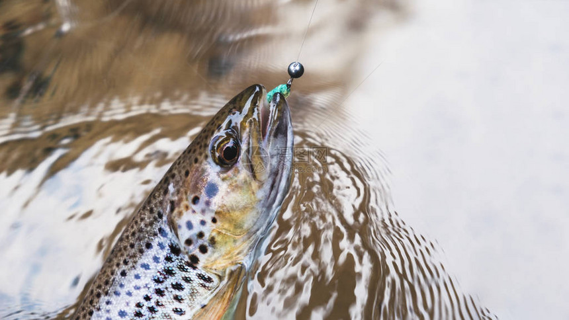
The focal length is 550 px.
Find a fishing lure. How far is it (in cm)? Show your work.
Pixel: (286, 86)
Opposite edges: (270, 100), (302, 64)
Apparent size = sqrt((302 - 270)^2 + (100 - 64)^2) = 48 px
Physical size ≈ 1.7 cm
Depth = focal length * physical size / apparent size = 550 * 1.7 / 48 = 19.5 cm
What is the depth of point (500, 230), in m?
0.236
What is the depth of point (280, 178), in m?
0.190
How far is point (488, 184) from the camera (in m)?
0.245
